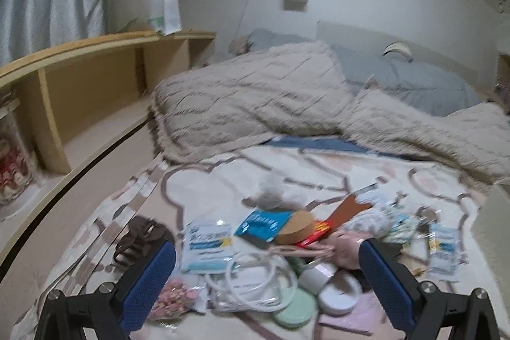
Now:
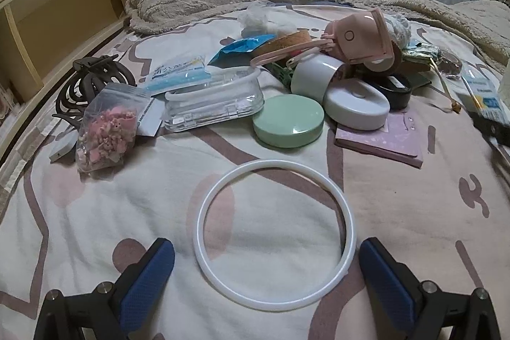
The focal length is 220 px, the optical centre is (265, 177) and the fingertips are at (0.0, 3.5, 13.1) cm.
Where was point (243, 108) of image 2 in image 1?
[267, 305]
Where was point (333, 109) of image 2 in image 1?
[322, 304]
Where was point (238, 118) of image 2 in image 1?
[263, 311]
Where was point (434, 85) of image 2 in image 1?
[407, 250]
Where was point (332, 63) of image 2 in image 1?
[328, 271]
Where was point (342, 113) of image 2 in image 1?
[327, 308]
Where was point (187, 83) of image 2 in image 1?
[223, 269]
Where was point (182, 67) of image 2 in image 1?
[215, 241]
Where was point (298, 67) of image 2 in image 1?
[305, 271]
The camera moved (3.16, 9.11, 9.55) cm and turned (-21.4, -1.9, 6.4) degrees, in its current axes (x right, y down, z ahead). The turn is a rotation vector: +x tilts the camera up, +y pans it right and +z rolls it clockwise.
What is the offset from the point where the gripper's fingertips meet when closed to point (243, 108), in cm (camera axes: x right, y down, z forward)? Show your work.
In image 1: (267, 305)
Lens distortion: too large to triangulate
Depth by eye ≈ 13.7 cm
Right of the camera ≈ -1.4 cm
Down from the camera ≈ -4.5 cm
Offset = (right, down, depth) - fingertips = (-1.4, -4.5, 13.7) - (0.0, 3.5, 13.1) = (-1.4, -8.0, 0.6) cm
Between the fingers? no
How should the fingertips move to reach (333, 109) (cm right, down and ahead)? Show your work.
In image 1: (322, 304)
Lens distortion: too large to triangulate
Depth by eye ≈ 14.2 cm
Right of the camera ≈ 4.7 cm
Down from the camera ≈ -4.7 cm
Offset = (right, down, depth) - fingertips = (4.7, -4.7, 14.2) - (0.0, 3.5, 13.1) = (4.7, -8.2, 1.1) cm
Between the fingers? no
